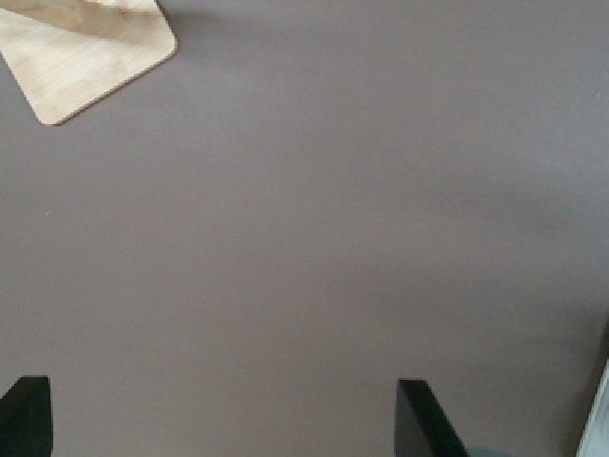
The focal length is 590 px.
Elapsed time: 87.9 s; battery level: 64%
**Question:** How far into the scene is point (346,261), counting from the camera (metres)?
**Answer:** 0.584

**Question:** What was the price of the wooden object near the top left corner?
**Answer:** The photo cannot tell.

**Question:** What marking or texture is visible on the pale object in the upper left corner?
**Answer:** It has a light wood grain on its surface.

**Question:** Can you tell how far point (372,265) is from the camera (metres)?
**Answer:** 0.584

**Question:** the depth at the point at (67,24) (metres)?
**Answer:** 0.536

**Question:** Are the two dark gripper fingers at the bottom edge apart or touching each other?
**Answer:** They are apart.

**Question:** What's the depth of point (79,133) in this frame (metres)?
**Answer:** 0.571

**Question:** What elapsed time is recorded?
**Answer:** The recorded elapsed time is 87.9 s.

